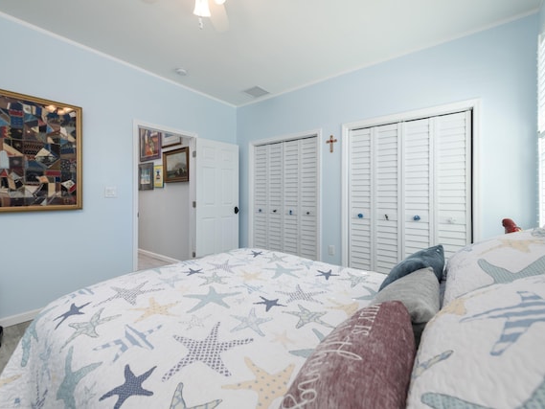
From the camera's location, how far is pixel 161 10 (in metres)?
2.10

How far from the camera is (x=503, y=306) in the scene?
0.46 meters

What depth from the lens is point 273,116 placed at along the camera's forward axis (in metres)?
3.84

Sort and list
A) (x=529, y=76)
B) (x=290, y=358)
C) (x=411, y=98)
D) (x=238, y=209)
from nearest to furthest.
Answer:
(x=290, y=358) < (x=529, y=76) < (x=411, y=98) < (x=238, y=209)

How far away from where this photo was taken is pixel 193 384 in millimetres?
639

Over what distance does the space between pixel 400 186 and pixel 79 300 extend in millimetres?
2967

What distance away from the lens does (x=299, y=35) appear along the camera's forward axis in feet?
8.11

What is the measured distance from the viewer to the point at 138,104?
3.06m

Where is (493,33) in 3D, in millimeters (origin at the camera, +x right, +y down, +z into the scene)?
(2045, -1587, 2327)

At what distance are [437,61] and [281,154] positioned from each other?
6.98 ft

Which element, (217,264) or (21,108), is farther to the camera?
(21,108)

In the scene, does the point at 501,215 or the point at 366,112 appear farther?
the point at 366,112

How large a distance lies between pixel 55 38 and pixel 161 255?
340 centimetres

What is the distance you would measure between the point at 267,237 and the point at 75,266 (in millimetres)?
2458

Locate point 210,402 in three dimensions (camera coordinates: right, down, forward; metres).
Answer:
(-0.15, 0.47, 0.58)

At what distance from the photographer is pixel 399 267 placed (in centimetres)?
113

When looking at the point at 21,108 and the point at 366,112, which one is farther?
the point at 366,112

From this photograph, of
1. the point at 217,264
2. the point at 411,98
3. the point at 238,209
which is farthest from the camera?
the point at 238,209

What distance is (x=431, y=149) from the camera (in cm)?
265

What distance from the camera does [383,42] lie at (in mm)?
2587

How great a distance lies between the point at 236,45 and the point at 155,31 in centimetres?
79

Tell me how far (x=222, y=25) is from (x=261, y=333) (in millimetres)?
2167

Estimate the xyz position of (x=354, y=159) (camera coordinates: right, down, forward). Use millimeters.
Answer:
(1041, -572, 3149)
